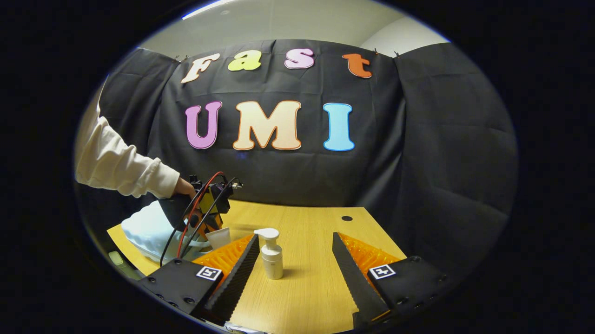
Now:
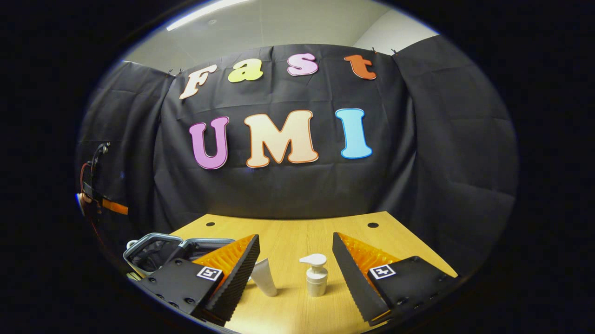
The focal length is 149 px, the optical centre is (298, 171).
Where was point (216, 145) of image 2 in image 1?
[207, 127]
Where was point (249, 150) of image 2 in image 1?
[237, 133]
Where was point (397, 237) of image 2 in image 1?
[369, 233]
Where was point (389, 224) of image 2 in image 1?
[364, 220]
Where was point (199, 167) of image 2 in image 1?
[189, 146]
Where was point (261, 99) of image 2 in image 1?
[254, 88]
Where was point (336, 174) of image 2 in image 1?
[317, 164]
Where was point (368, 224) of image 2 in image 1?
[342, 217]
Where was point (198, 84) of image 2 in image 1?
[199, 70]
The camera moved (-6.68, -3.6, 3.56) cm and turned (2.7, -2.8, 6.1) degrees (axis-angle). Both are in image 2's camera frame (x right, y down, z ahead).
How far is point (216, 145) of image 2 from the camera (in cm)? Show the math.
In image 1: (207, 127)
Lens distortion: too large to triangulate
Depth by eye ≈ 73.8 cm
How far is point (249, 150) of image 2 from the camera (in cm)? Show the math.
In image 1: (237, 133)
Lens distortion: too large to triangulate
Depth by eye ≈ 74.8 cm
